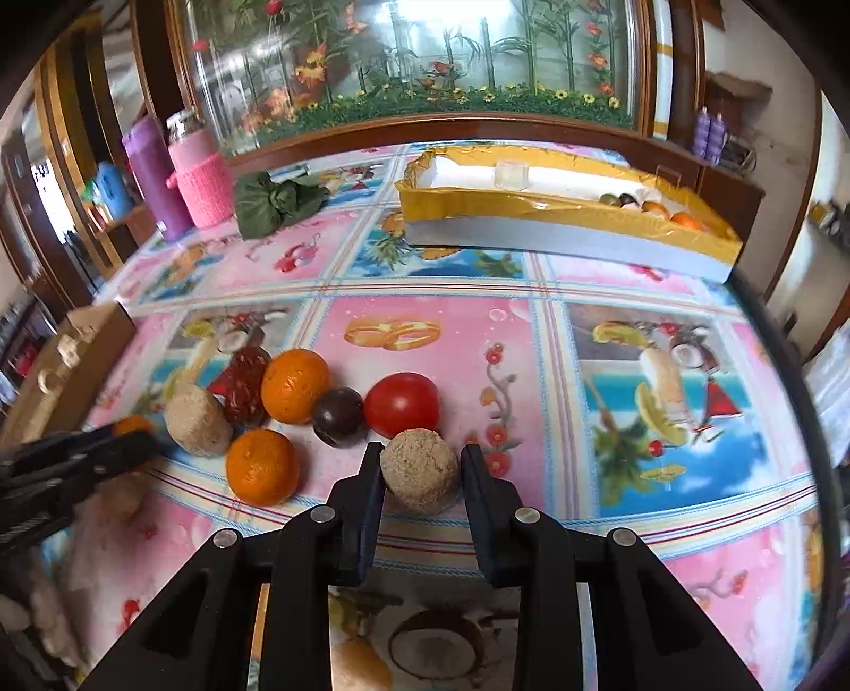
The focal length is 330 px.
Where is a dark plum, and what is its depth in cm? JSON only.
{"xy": [339, 416], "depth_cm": 12.7}
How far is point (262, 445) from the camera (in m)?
0.12
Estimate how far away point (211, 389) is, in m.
0.17
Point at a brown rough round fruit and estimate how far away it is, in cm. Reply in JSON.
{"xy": [420, 469], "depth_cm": 10.2}
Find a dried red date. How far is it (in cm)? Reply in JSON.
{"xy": [246, 384], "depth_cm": 14.3}
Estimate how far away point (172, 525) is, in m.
0.12
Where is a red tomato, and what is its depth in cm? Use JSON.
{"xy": [402, 405], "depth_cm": 12.3}
